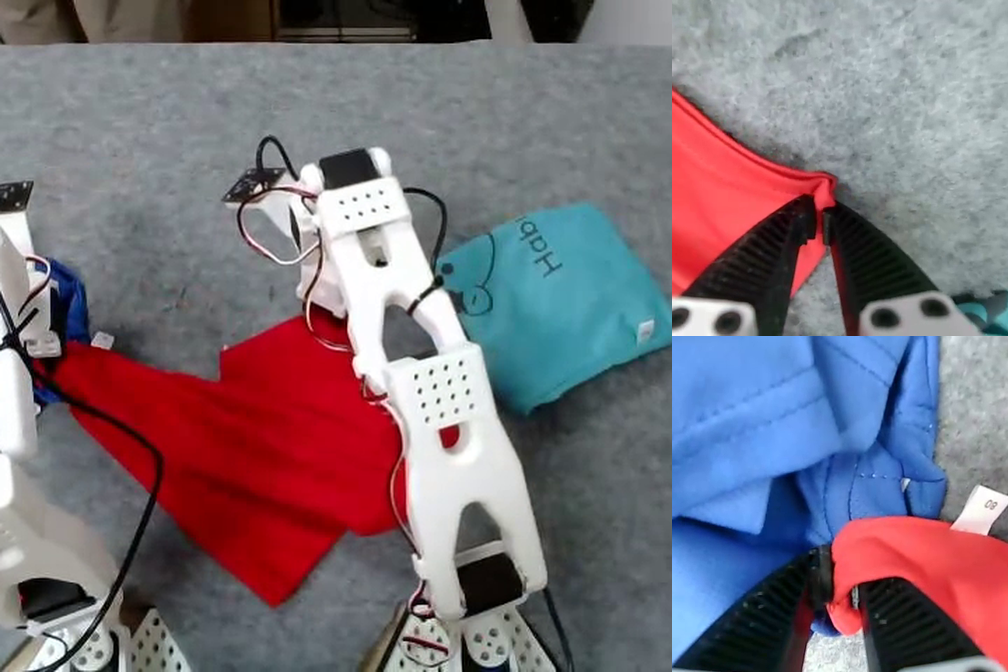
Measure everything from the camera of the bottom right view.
Give me the range from the camera to point (947, 462). Give it in centimetres. Answer in a sentence. -> From where the picture was taken, point (947, 462) is about 12.7 cm away.
distance from point (682, 497) to point (787, 461) (centimetres)? Answer in a sentence. -> Between point (682, 497) and point (787, 461), the distance is 2.2 cm.
Tell me the distance from the camera to point (787, 461). Give it in centimetres. Answer in a sentence. -> From the lens, point (787, 461) is about 8.3 cm away.
When you look at this photo, can you tell me which of the two, point (929, 615) or point (760, 391), is positioned farther away from the camera that took it? Answer in a sentence. -> Between point (929, 615) and point (760, 391), the one lying at greater depth is point (929, 615).
what's the real distance point (781, 385) to point (760, 391)
Give it in centimetres. Answer in a sentence. -> Point (781, 385) and point (760, 391) are 0.4 cm apart.
Please determine how far apart point (929, 615) and point (869, 389) are. Give it in centimetres. Answer in a sentence. -> distance from point (929, 615) to point (869, 389) is roughly 5.8 cm
When you look at this picture and think about how far things are from the camera, which would you say is nearer, point (869, 389) or point (781, 385)? Answer in a sentence. -> For point (869, 389) versus point (781, 385), closer to the camera is point (781, 385).
distance camera point (682, 497)
Give it in centimetres. Answer in a sentence. -> From the lens, point (682, 497) is about 7.7 cm away.
